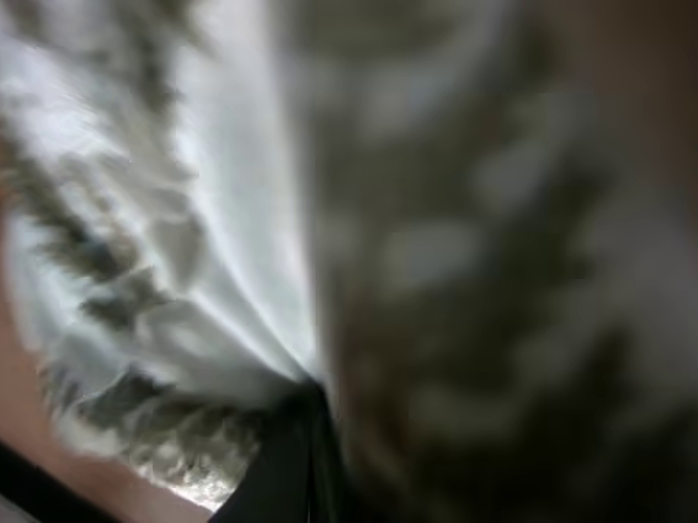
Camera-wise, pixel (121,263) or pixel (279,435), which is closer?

Pixel (279,435)

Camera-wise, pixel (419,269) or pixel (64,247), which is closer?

Pixel (419,269)

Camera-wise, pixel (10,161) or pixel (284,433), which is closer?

Pixel (284,433)

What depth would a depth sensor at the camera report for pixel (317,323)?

0.095 m

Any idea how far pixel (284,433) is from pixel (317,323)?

0.025 m

